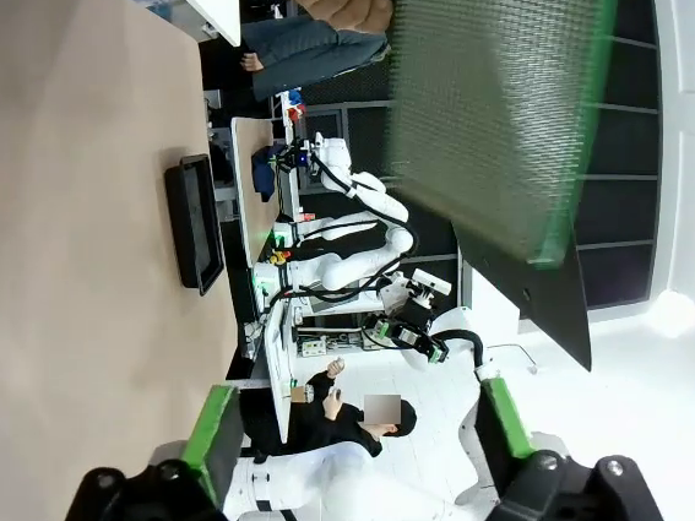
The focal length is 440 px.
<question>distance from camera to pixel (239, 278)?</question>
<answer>180.3cm</answer>
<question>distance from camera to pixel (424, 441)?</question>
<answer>368.4cm</answer>
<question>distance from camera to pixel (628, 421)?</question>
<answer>341.1cm</answer>
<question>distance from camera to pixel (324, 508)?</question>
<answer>71.8cm</answer>
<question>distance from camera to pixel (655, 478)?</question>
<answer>268.5cm</answer>
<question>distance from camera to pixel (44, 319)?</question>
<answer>26.6cm</answer>
